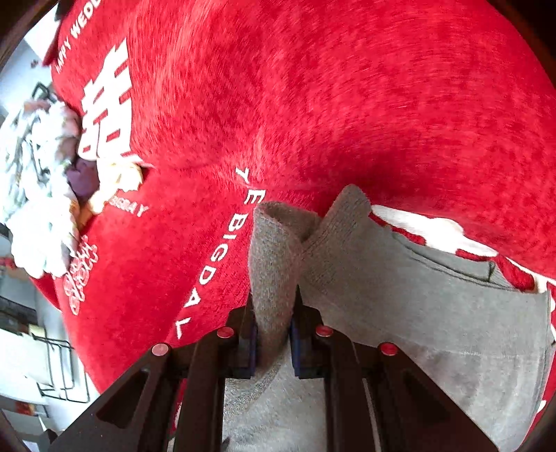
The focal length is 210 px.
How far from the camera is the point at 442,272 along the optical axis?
0.140m

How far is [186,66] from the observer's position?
0.434ft

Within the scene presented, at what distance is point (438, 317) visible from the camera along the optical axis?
0.130 meters

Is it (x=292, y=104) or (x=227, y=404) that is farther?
(x=292, y=104)

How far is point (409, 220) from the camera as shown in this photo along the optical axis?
19.1 cm

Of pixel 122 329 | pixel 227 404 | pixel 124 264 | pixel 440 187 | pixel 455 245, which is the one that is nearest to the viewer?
pixel 227 404

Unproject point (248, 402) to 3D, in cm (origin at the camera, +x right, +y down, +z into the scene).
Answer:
(-1.4, 9.4, 9.5)

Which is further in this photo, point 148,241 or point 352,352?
point 148,241

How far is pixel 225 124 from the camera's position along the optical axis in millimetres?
186

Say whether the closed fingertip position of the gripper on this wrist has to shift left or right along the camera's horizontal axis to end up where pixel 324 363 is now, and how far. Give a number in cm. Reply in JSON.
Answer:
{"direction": "right", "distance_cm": 1.8}

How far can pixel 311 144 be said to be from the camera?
15.3cm

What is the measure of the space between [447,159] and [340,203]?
0.084m

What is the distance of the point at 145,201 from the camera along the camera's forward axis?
1.162 feet

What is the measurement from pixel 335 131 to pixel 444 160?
0.258 ft

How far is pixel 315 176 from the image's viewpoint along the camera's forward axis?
0.181m

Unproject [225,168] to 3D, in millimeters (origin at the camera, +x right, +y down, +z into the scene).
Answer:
(-64, -94, 277)

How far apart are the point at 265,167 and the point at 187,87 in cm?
11.6

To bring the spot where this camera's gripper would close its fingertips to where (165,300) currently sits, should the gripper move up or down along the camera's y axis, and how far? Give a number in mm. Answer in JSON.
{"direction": "down", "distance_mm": 51}

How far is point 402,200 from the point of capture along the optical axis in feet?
0.505

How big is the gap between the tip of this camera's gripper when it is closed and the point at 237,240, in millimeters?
148

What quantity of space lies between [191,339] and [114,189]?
1.367 feet

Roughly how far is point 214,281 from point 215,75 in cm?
21.9

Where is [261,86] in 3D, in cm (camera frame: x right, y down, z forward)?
(-0.9, -11.6, 13.5)

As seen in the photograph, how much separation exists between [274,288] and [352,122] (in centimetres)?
11.3

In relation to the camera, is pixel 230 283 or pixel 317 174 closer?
pixel 317 174

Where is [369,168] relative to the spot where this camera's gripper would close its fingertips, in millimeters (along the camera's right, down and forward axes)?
(70, -87, 10)

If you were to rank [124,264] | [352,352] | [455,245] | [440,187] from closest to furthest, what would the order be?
[352,352] < [440,187] < [455,245] < [124,264]
